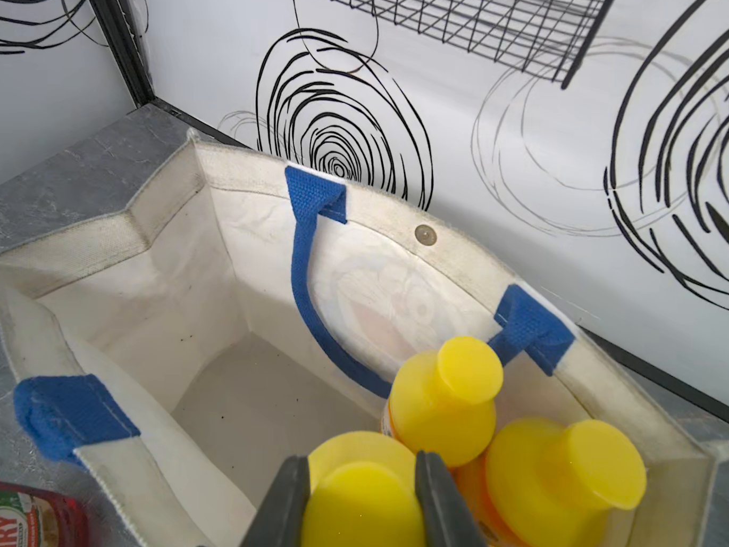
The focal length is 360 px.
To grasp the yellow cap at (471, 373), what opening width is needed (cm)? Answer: Approx. 2.8 cm
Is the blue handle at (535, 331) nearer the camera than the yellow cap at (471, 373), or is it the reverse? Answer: The yellow cap
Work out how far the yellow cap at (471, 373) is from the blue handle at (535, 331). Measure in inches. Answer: Approx. 1.8 in
